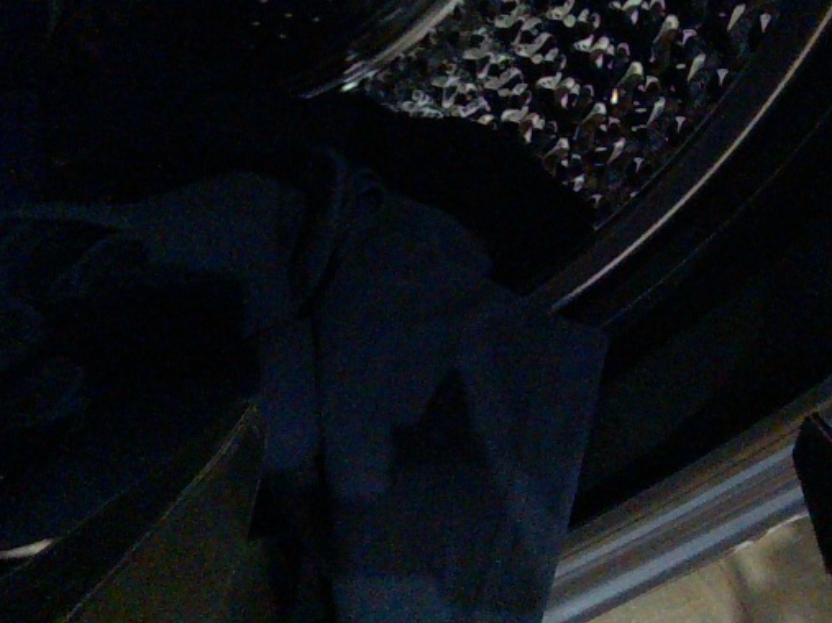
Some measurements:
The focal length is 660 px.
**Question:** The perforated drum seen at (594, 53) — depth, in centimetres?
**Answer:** 42.6

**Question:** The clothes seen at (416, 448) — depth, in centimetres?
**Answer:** 21.4

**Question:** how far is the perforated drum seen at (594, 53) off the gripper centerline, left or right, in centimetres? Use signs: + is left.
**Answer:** -7.7

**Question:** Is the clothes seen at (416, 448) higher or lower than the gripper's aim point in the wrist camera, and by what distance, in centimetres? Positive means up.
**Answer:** -8.0

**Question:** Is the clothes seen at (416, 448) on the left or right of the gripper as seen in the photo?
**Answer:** left

